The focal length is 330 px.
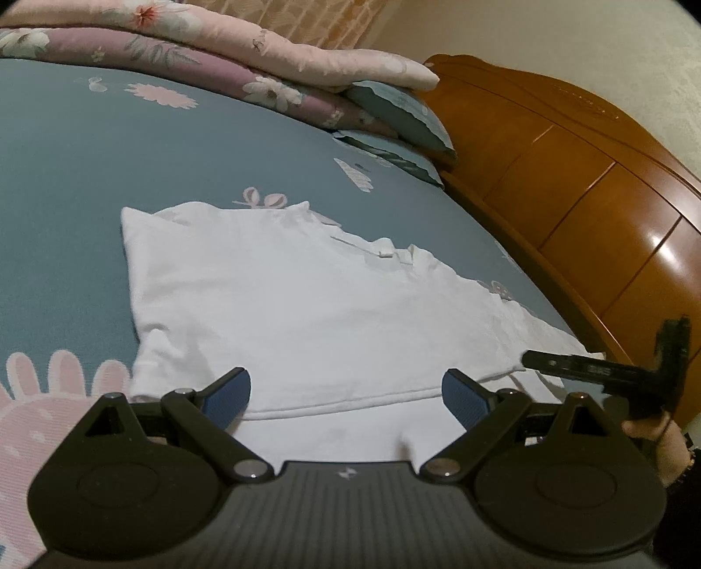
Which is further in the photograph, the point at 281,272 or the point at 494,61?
the point at 494,61

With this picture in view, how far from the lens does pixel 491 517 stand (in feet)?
0.14

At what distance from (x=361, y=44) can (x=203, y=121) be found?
80.96 inches

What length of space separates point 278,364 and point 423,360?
0.389 feet

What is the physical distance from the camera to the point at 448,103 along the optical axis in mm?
1122

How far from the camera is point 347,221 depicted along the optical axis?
1.264ft

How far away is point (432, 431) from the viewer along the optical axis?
197 mm

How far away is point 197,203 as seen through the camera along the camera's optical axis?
9.39 inches

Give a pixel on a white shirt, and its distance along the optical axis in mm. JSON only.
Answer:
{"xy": [306, 307], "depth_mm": 222}

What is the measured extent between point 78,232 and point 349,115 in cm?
85.8

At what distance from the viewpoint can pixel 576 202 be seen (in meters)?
0.70

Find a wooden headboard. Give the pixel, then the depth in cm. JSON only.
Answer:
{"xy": [591, 197], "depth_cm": 67.3}

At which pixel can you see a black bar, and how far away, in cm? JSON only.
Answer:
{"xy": [600, 372], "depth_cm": 22.1}

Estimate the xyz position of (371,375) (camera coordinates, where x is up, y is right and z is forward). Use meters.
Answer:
(-0.051, 0.015, 0.206)

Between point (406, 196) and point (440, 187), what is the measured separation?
459 mm

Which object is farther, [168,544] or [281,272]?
[281,272]

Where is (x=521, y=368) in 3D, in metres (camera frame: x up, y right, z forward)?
(-0.081, 0.195, 0.325)

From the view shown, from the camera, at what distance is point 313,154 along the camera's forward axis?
556mm

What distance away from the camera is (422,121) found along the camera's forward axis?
873 mm

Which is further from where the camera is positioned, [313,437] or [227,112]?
[227,112]

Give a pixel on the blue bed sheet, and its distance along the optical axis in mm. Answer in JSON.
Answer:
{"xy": [87, 175], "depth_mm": 198}
